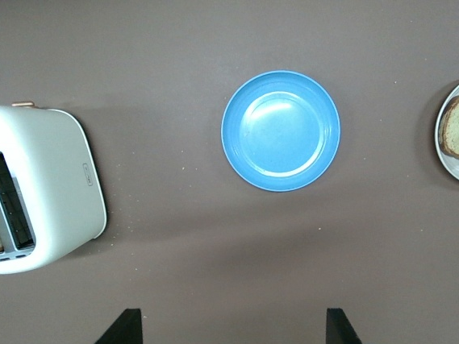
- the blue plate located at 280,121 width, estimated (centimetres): 19.8
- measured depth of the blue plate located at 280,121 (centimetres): 53.3
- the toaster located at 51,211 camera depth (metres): 0.415
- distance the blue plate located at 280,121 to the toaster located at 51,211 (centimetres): 36.9
